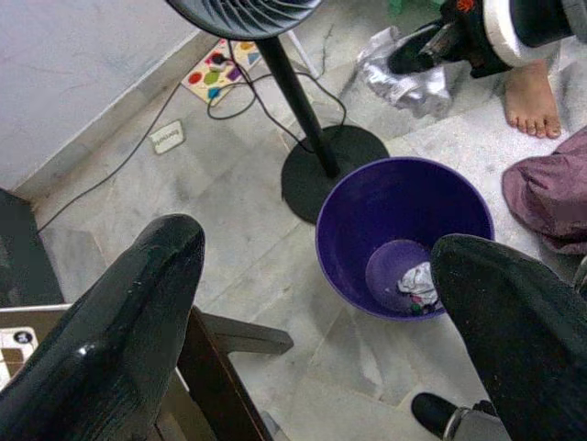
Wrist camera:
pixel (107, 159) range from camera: 119.6 centimeters
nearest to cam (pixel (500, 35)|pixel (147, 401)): pixel (147, 401)
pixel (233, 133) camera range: 108.7 centimeters
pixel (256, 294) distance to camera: 90.5 centimeters
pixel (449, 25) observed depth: 28.6 centimeters
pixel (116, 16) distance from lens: 103.2 centimeters
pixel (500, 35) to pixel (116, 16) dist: 109.6 centimeters
